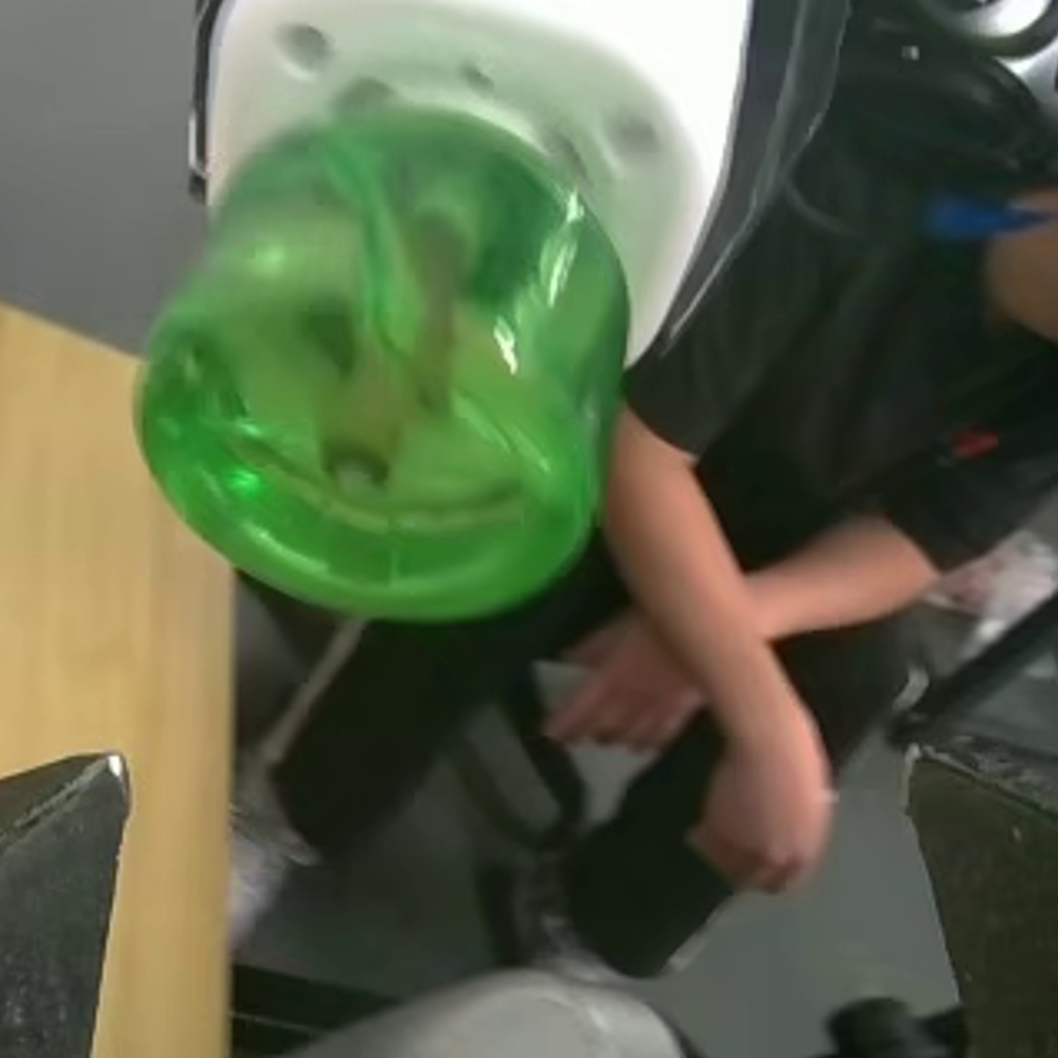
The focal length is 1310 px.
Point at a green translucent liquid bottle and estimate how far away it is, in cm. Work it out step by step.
Position in the image: (306, 432)
Opposite edges: (336, 609), (435, 111)
Apparent size = sqrt((435 - 336)^2 + (609 - 111)^2) = 508 px
True size: about 4.7 cm
Depth = focal length * true size / apparent size = 1310 * 4.7 / 508 = 12.1 cm
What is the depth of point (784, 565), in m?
0.945
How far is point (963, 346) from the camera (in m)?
0.887
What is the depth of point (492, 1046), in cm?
46.0
